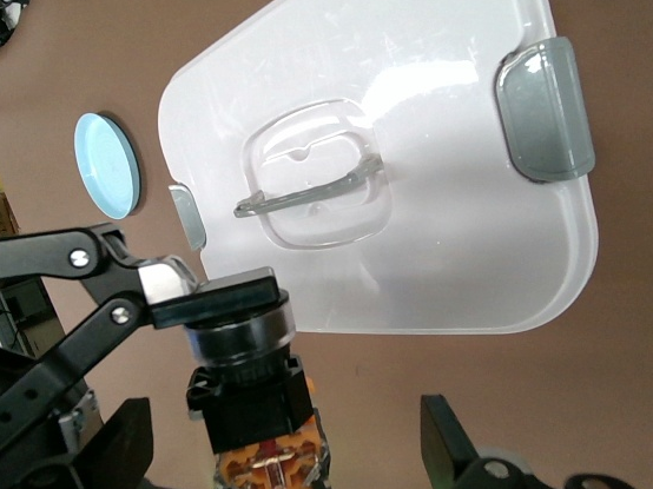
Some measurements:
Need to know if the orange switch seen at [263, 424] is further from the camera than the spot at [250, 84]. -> No.
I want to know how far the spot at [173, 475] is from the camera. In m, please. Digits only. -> 1.072
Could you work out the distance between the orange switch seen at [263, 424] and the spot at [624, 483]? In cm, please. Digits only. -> 11.7
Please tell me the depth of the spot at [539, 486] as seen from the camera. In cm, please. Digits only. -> 10.7
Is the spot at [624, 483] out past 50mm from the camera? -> Yes.
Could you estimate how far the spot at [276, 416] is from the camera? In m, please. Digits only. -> 0.174
